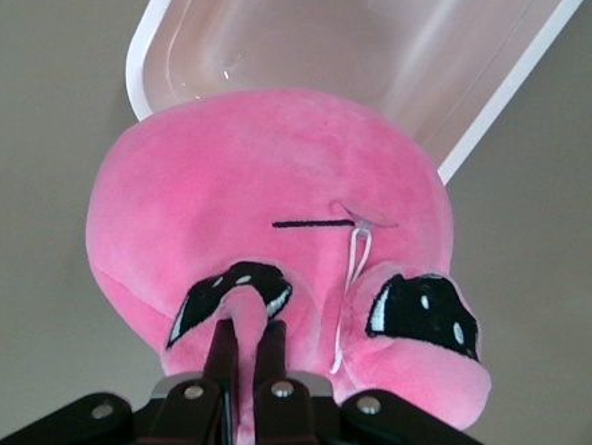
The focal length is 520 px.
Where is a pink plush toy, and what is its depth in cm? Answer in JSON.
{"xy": [257, 207], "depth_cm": 19.9}
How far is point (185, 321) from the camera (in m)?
0.158
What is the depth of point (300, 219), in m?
0.196
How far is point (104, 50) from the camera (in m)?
0.486
